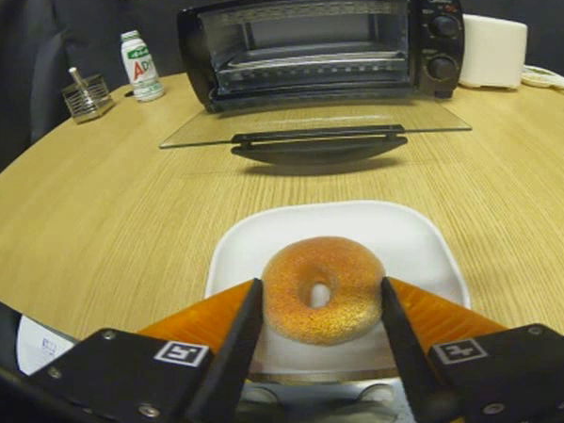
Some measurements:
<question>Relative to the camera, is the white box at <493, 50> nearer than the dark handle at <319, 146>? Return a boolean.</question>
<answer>False</answer>
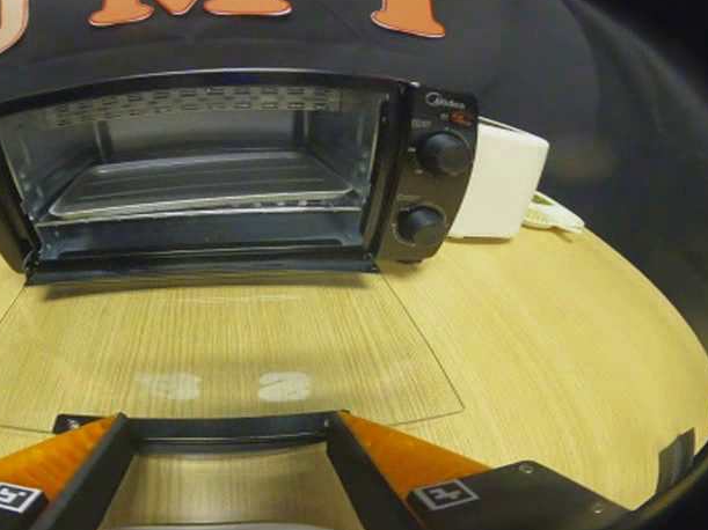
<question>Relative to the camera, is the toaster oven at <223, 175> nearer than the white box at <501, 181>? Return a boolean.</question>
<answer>True</answer>
